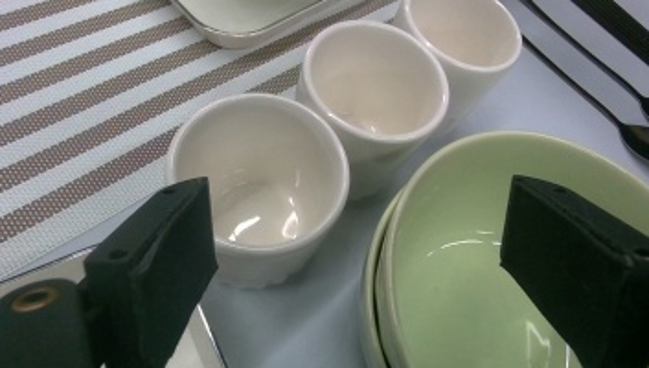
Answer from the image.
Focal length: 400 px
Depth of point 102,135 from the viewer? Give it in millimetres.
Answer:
around 200 millimetres
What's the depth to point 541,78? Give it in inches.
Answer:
around 11.4 inches
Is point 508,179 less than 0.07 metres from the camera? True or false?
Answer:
false
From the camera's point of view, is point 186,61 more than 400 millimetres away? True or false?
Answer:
false
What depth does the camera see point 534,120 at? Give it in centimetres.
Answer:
around 27.0 centimetres
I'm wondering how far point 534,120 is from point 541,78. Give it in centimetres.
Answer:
around 4.3 centimetres
